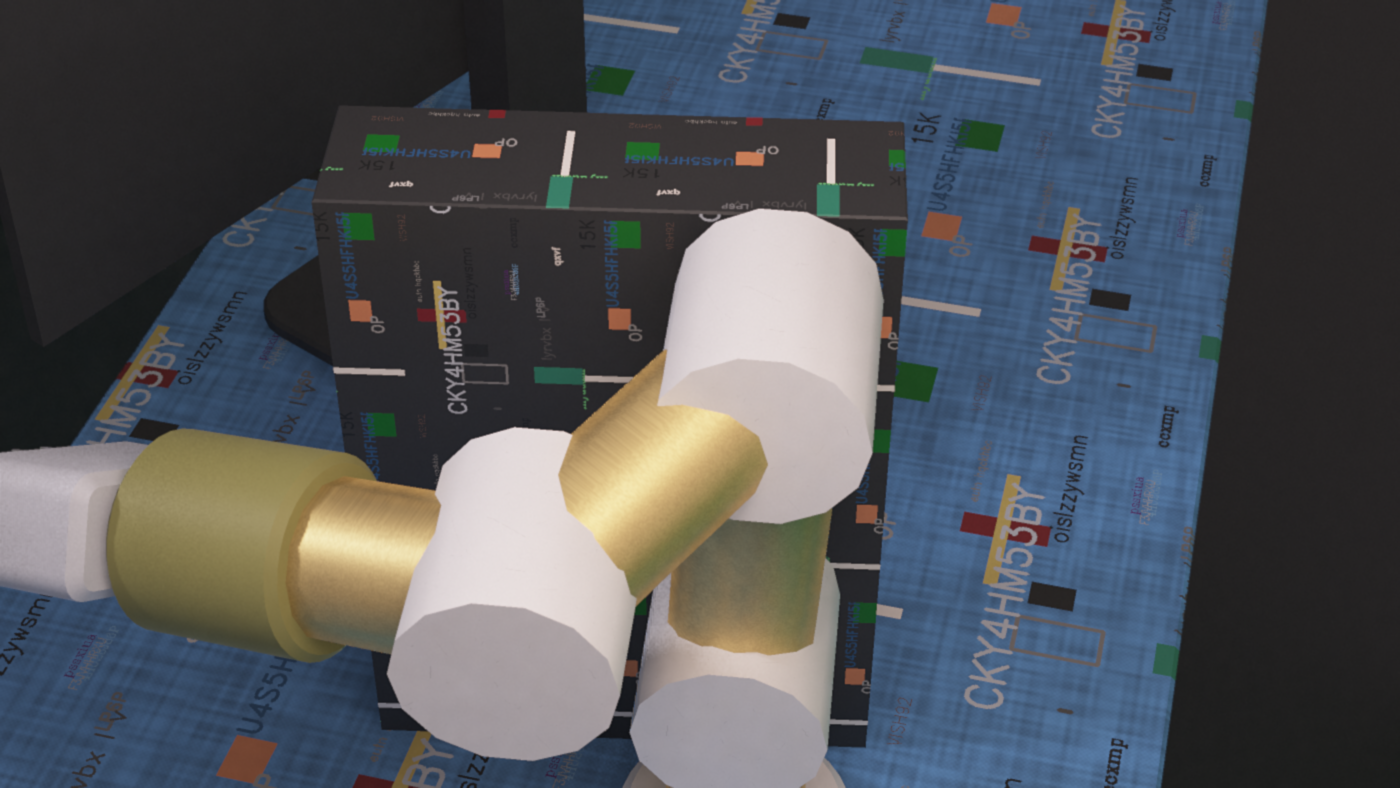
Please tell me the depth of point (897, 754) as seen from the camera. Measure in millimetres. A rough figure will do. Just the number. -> 962
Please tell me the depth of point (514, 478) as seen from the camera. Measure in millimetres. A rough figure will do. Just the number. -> 703
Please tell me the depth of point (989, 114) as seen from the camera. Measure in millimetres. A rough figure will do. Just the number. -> 1312
